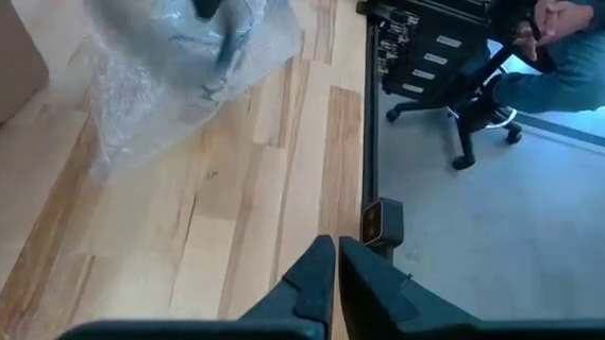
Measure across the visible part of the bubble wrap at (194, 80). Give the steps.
Real span ≈ 20.2 cm
Opposite edges: (93, 86), (265, 76)
Apparent span = sqrt((265 - 93)^2 + (86 - 76)^2) = 172 px
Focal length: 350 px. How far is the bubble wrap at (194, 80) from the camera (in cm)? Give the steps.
Distance = focal length * real span / apparent span = 350 * 20.2 / 172 = 41.1 cm
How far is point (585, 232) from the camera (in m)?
1.55
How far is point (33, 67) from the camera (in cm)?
34.7
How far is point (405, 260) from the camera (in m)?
1.27
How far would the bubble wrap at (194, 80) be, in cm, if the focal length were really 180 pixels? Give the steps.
Distance = focal length * real span / apparent span = 180 * 20.2 / 172 = 21.1 cm
